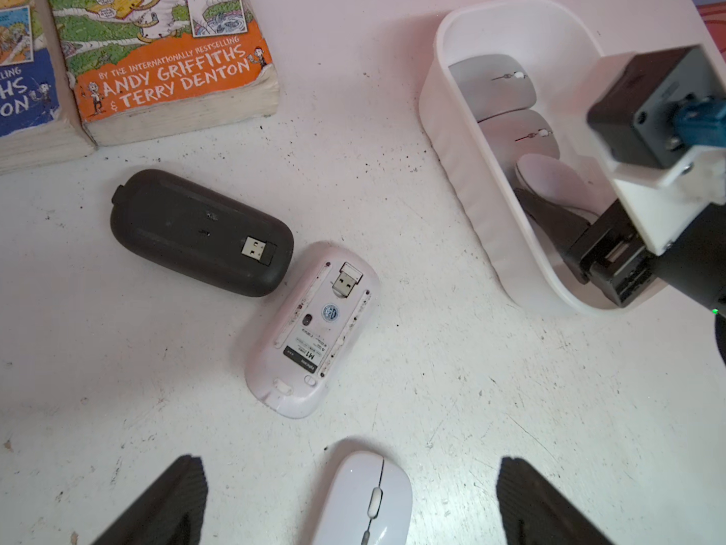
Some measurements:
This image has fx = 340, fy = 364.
Determine whether the upside-down white mouse at (310, 327) is narrower than 3.3 cm. Answer yes or no. -> No.
Could you estimate how far the upside-down black mouse at (200, 233) is from the camera? [centimeters] -> The camera is 22 cm from the upside-down black mouse at (200, 233).
What does the upside-down white mouse at (310, 327) measure lengthwise? [centimeters] -> Approximately 11 cm.
